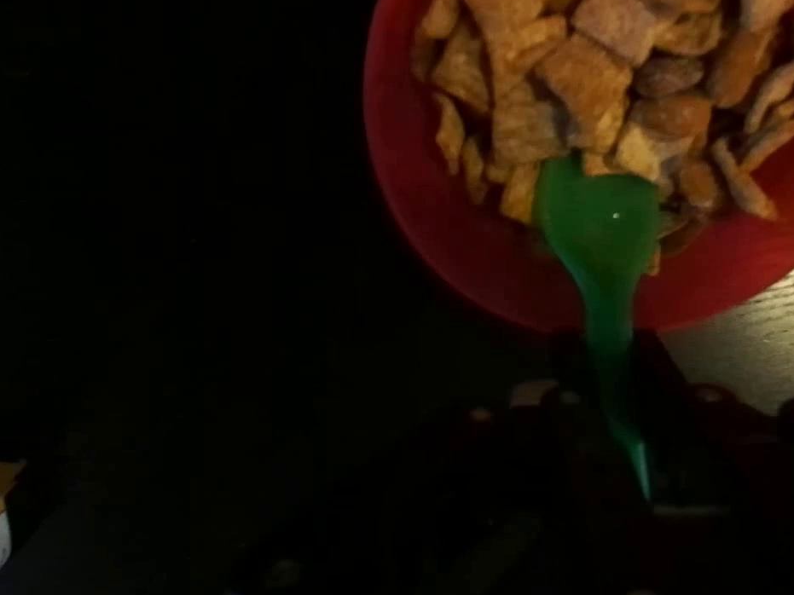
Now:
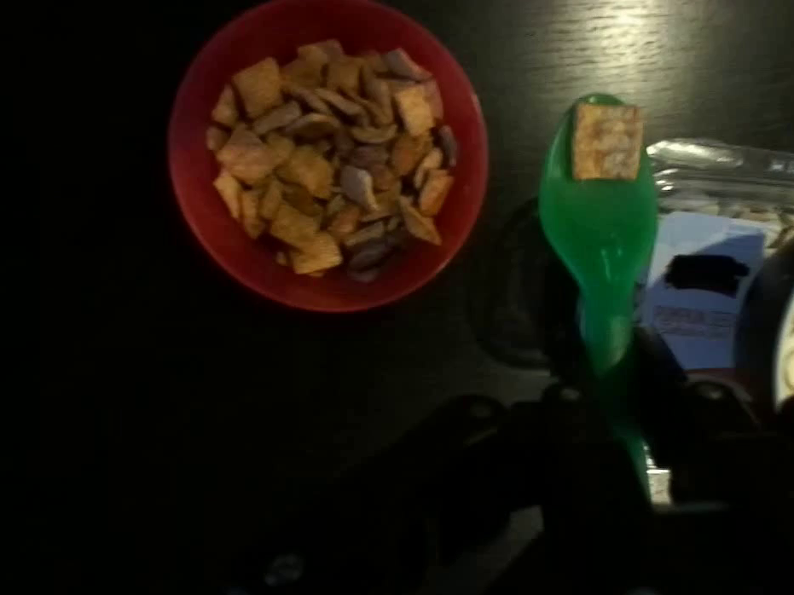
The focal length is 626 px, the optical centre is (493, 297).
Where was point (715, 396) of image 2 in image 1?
on the gripper
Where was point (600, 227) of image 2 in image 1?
moved
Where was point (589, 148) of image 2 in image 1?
out of view
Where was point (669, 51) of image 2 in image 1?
out of view
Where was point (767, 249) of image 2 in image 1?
out of view
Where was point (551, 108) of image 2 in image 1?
out of view
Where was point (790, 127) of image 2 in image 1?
out of view
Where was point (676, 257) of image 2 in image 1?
out of view
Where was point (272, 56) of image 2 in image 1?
out of view
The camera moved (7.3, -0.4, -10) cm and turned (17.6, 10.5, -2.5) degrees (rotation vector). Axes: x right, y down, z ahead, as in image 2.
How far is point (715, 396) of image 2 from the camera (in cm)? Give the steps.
Match in image 1: it moves with the camera, so can't triangulate
Estimated depth: about 12.7 cm
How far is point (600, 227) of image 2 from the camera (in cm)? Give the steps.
Match in image 1: it moved, so can't triangulate
Estimated depth: about 15.7 cm
